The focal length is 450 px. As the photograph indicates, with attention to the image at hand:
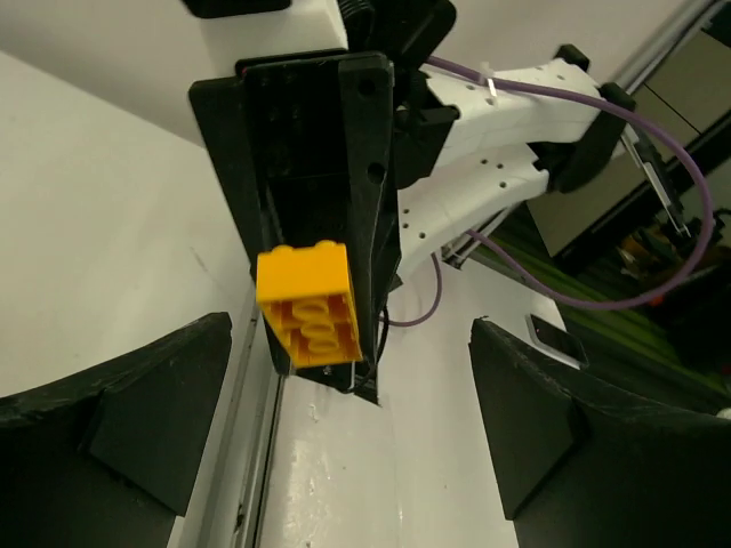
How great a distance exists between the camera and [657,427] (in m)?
0.059

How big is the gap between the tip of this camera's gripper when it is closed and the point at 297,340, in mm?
42

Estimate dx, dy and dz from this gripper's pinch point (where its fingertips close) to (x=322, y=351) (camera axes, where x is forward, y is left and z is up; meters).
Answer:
(0.038, 0.012, -0.014)

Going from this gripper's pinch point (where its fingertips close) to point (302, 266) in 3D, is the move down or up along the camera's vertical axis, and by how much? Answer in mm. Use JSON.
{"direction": "up", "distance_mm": 21}

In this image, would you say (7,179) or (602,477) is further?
(7,179)

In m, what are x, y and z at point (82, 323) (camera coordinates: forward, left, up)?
(0.431, 0.274, -0.044)

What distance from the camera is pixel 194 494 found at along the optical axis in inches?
15.40

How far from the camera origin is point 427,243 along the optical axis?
48.4 cm

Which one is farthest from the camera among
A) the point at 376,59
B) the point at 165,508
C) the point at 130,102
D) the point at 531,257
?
the point at 531,257

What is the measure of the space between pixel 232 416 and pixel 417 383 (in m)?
0.267

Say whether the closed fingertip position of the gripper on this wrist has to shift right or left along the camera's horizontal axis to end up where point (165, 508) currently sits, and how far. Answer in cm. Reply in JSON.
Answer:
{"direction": "left", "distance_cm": 4.1}

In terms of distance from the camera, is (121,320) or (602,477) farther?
(121,320)

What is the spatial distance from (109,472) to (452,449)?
1.826ft

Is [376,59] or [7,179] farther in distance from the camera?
[7,179]

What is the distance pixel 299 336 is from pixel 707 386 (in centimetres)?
453.1

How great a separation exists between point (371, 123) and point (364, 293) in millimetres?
69

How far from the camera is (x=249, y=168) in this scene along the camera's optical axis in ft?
0.615

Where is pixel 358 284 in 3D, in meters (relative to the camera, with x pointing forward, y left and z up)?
(0.186, 0.003, -0.003)

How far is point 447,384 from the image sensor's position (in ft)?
2.144

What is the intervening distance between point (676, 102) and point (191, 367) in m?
3.655

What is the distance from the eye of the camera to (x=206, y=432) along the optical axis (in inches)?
5.16

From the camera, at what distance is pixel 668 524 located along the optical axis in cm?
5.7

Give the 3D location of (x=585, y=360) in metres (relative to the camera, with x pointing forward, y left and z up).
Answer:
(0.901, -0.444, -0.166)

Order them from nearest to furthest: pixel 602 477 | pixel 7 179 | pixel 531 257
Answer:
1. pixel 602 477
2. pixel 7 179
3. pixel 531 257

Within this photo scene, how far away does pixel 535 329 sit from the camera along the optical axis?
2.859 ft

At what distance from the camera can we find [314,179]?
0.707 ft
